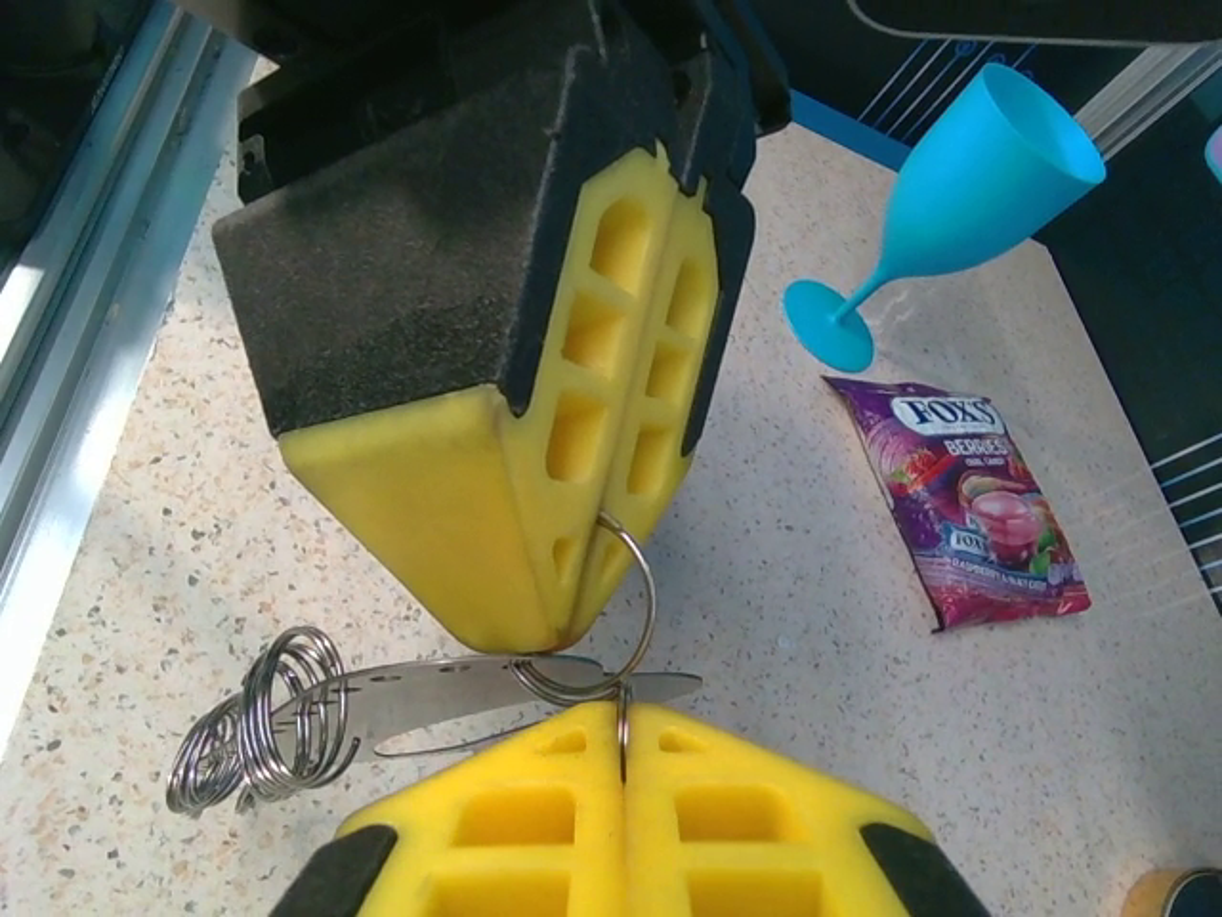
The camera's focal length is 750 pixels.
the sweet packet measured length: 15.5 cm
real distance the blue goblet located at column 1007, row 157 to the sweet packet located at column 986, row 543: 19.9 cm
